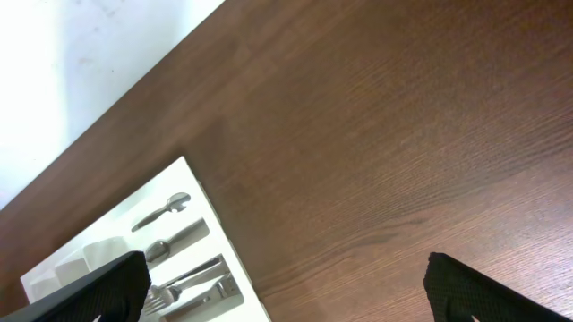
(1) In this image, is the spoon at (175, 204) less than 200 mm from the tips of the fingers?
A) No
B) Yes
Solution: A
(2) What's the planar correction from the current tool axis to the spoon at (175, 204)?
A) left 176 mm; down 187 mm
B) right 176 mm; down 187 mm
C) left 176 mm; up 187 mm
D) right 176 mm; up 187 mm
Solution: A
